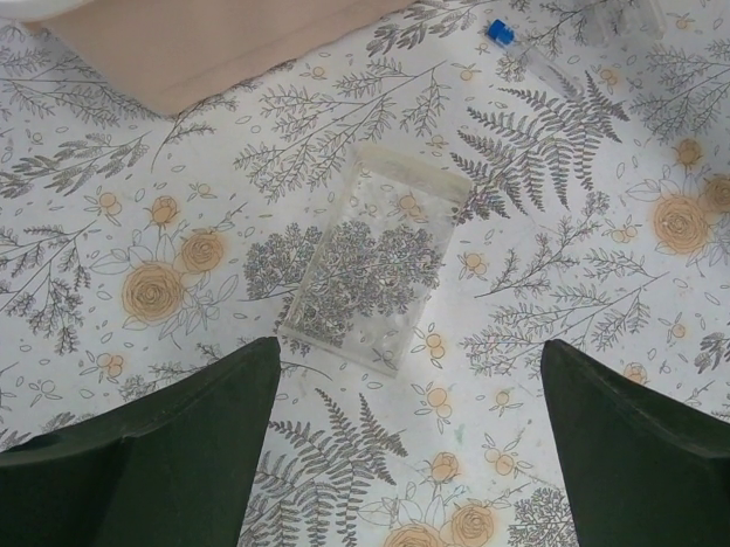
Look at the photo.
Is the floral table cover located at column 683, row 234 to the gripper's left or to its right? The floral table cover located at column 683, row 234? right.
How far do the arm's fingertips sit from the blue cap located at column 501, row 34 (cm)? approx 30.7 centimeters
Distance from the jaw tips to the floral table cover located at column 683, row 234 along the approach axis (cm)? About 17.7 centimeters, forward only.
